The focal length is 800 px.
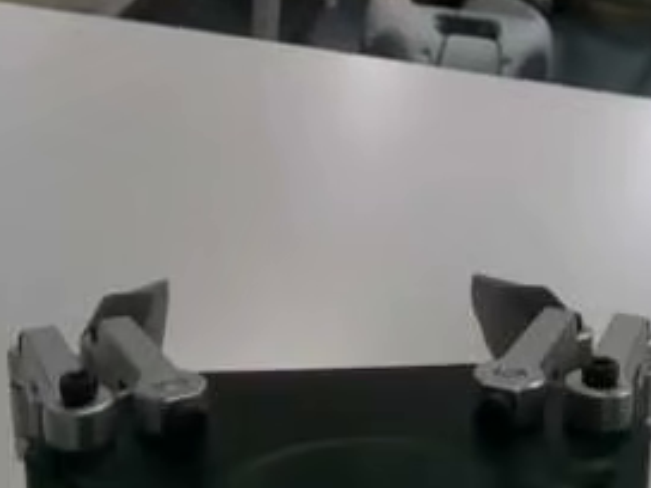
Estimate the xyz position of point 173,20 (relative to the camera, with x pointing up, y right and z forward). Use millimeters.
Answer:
(778, -528, 2713)

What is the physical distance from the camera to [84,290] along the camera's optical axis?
14.19 inches

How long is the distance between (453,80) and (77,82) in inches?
10.58

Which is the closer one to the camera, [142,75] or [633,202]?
[633,202]

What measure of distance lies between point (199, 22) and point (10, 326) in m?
2.550

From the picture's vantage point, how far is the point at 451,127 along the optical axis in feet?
1.713

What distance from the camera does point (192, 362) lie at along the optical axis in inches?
13.03

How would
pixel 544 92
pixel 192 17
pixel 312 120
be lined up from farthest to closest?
pixel 192 17 → pixel 544 92 → pixel 312 120

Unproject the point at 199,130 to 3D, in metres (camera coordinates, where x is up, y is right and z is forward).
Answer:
(0.071, -0.078, 0.489)

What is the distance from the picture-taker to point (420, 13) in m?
2.248

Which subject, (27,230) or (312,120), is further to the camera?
(312,120)

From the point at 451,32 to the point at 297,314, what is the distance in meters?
1.995

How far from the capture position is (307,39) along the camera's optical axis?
108.19 inches

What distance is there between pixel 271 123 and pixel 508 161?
5.96 inches

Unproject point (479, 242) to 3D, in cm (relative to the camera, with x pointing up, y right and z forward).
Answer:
(0.1, 8.1, 41.7)

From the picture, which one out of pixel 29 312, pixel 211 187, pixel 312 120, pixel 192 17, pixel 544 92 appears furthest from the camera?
pixel 192 17

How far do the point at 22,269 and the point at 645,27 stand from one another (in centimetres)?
330.1

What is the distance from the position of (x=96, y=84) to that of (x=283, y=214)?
187 mm

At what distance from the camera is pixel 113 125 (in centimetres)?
48.4

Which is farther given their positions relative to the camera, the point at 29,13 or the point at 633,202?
the point at 29,13

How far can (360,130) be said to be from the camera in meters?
0.507

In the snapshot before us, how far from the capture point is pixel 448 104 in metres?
0.549

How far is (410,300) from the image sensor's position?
375mm
